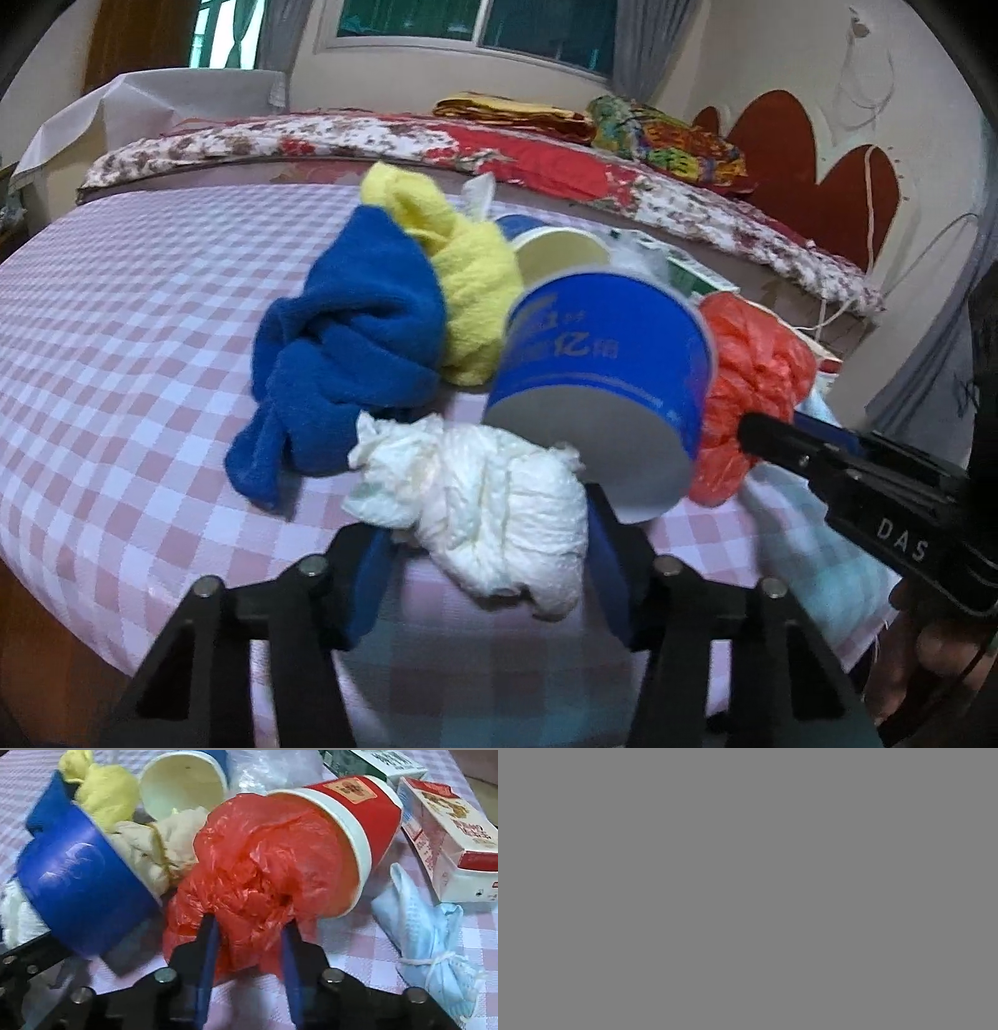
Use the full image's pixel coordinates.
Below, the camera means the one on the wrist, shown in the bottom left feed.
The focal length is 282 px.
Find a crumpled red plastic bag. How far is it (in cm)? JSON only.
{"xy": [257, 863], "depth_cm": 11.0}
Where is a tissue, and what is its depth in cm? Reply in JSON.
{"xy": [19, 914], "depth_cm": 11.1}
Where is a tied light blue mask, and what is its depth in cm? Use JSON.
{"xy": [431, 936], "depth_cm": 10.1}
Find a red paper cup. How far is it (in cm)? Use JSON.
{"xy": [358, 817], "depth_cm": 12.8}
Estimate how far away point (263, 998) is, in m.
0.122
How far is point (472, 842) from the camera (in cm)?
11.4
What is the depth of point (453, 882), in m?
0.118
